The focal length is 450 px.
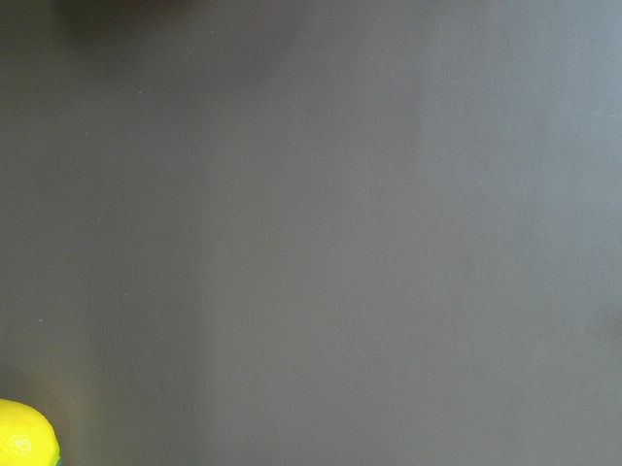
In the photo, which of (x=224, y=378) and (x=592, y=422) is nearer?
(x=224, y=378)

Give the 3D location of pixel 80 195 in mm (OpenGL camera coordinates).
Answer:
(-187, 29, -363)

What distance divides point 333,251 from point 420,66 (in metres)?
0.172

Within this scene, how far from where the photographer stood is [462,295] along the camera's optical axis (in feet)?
1.280

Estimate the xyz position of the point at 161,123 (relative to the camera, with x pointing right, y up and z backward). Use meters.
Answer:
(-0.122, 0.088, -0.365)

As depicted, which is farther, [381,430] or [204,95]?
[381,430]

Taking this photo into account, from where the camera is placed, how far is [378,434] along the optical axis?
39.1 cm

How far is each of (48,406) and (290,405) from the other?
0.199 metres

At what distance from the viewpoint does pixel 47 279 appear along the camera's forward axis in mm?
364

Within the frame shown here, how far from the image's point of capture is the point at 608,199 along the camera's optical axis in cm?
39.6

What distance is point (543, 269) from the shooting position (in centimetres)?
39.4

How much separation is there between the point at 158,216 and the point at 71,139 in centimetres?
9.2

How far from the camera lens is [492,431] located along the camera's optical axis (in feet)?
1.306

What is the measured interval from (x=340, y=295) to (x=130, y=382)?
0.620 feet

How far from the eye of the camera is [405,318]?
15.25 inches

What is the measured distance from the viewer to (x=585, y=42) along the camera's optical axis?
38.7 cm

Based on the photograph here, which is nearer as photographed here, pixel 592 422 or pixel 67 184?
pixel 67 184

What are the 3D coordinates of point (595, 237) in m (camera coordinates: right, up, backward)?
(0.250, -0.005, -0.396)

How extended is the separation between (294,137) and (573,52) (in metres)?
0.253

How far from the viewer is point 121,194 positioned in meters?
0.365

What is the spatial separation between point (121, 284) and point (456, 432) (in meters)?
0.314
